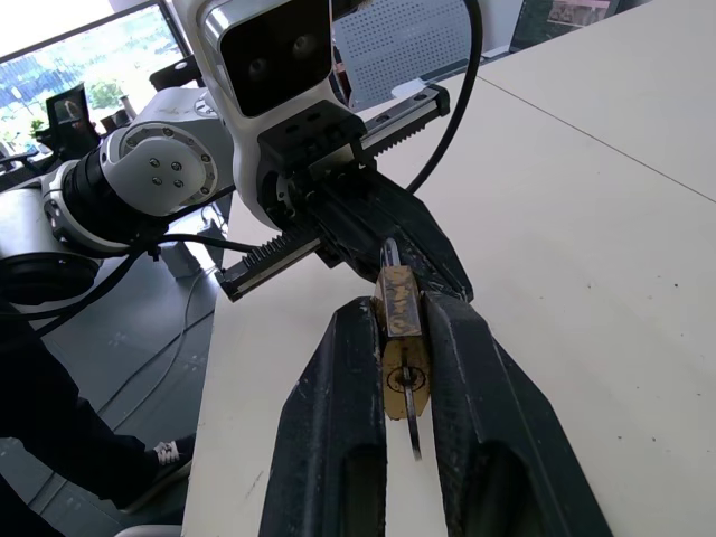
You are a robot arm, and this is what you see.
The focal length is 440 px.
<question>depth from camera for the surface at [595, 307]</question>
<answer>258 mm</answer>
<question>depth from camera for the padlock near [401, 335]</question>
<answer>84 mm</answer>
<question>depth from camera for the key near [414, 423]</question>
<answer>88 mm</answer>
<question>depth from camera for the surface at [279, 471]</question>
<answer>61 mm</answer>
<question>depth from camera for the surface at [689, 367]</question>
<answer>212 mm</answer>
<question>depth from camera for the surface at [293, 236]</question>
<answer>176 mm</answer>
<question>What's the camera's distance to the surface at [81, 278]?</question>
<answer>286 mm</answer>
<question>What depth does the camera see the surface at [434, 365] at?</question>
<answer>82 mm</answer>
